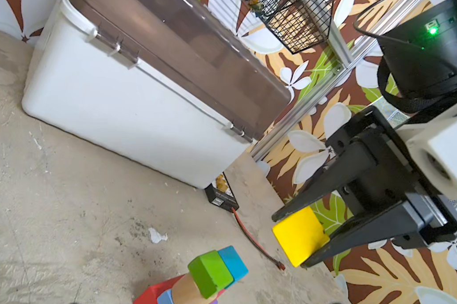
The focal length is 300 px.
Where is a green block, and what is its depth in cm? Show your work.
Pixel: (211, 273)
Edge pixels: (195, 282), (225, 264)
Size in the image = √((225 - 195)² + (282 - 264)²) = 35 px
Real size ≈ 3.0 cm
Depth = focal length × real size / size in the image = 300 × 3.0 / 35 = 25.7 cm
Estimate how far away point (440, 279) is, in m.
0.648
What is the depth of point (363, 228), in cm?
20.3
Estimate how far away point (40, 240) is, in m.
0.260
